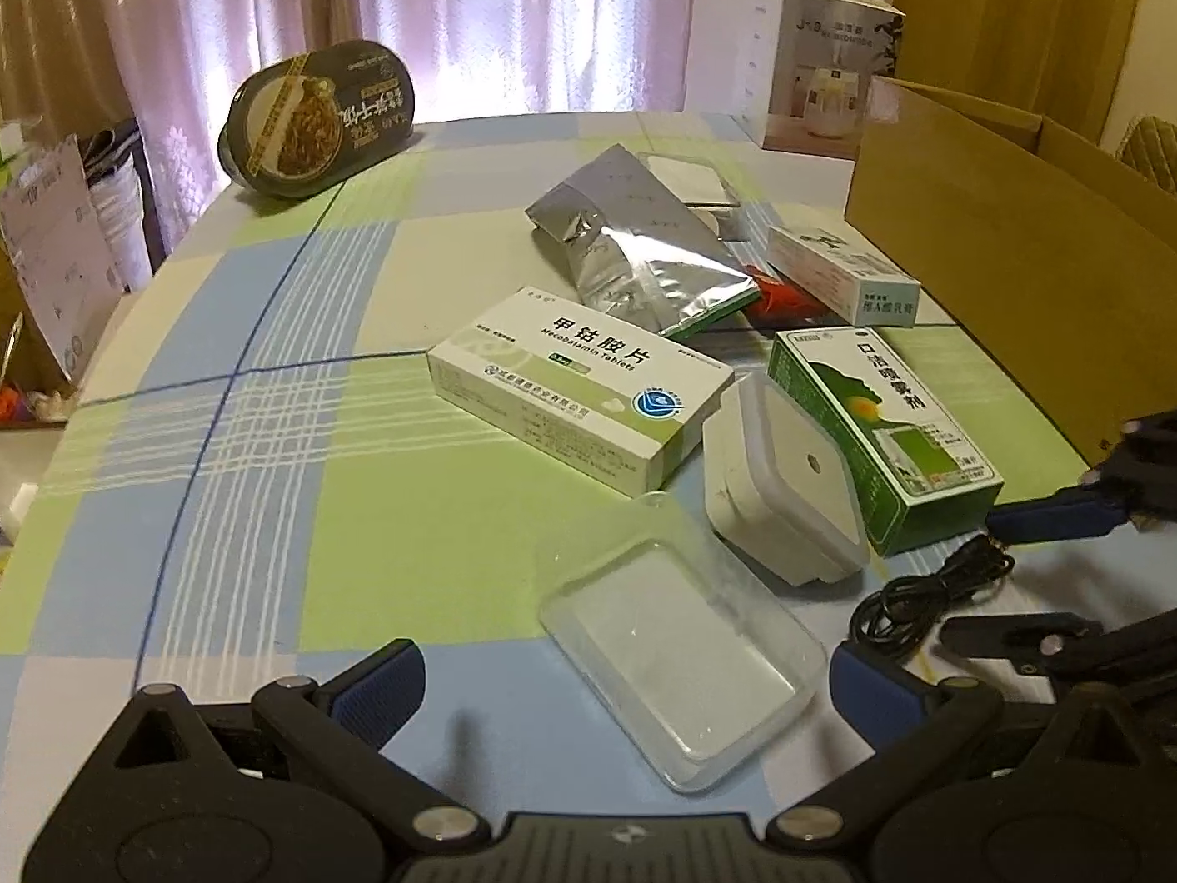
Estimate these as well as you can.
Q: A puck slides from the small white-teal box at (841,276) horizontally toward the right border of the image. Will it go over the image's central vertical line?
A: no
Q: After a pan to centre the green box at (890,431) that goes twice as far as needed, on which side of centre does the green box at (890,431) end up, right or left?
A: left
